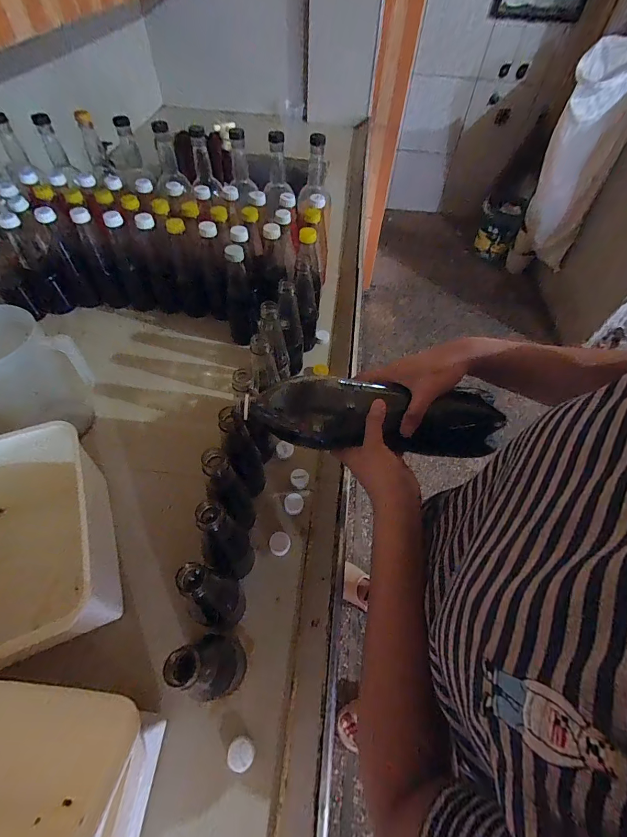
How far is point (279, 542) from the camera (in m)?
0.535
